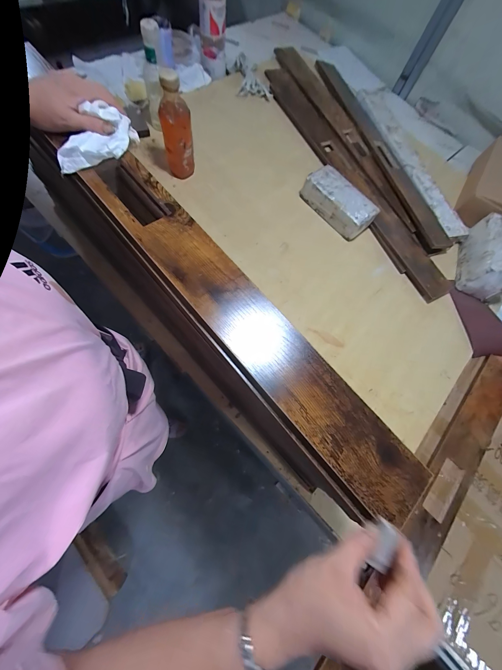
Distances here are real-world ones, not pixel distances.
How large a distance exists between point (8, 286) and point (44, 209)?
0.535 meters

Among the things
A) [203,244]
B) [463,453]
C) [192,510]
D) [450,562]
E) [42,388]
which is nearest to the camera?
[42,388]

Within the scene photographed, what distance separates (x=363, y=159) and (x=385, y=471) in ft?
2.973

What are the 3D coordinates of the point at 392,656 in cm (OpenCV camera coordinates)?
(9.8, 22.2, 16.9)

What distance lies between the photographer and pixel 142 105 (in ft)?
2.404

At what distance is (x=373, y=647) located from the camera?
173mm

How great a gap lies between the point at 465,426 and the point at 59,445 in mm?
745

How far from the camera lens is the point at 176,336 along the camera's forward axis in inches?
20.11

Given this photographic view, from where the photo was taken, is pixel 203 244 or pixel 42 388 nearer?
pixel 42 388

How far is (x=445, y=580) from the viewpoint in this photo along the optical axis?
1.475 feet

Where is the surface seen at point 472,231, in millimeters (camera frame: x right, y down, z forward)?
(641, -300, 708)

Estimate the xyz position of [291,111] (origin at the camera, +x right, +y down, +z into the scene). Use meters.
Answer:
(0.138, -0.762, 0.835)

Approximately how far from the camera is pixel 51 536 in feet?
0.653

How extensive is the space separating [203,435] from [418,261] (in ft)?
3.710

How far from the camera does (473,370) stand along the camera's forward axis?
61.2 cm

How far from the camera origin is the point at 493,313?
680 millimetres

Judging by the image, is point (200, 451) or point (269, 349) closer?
point (269, 349)

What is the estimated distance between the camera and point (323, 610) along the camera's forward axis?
0.629 ft

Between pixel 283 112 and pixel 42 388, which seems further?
pixel 283 112

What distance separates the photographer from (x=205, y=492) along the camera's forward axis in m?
1.126

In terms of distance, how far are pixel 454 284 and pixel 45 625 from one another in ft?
3.203

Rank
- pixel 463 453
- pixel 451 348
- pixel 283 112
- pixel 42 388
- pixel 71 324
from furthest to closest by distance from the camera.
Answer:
pixel 283 112, pixel 451 348, pixel 463 453, pixel 71 324, pixel 42 388

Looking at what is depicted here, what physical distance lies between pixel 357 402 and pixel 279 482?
1.081 metres
